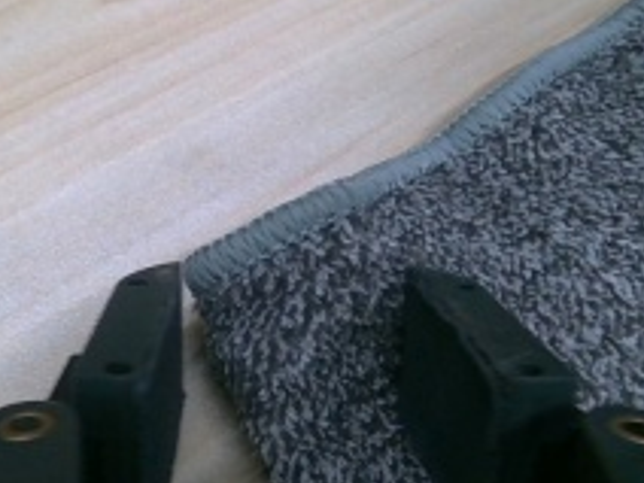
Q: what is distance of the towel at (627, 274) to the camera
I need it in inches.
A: Roughly 4.4 inches from the viewpoint.
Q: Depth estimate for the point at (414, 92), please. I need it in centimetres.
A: Roughly 14.2 centimetres from the viewpoint.
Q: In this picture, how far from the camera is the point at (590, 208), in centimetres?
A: Roughly 11.7 centimetres from the viewpoint.
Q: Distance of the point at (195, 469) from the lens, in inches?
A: I'd say 4.1 inches.
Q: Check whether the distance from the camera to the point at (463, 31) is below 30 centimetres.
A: Yes
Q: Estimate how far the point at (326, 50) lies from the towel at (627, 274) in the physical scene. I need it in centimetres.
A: Roughly 7.3 centimetres in a straight line.
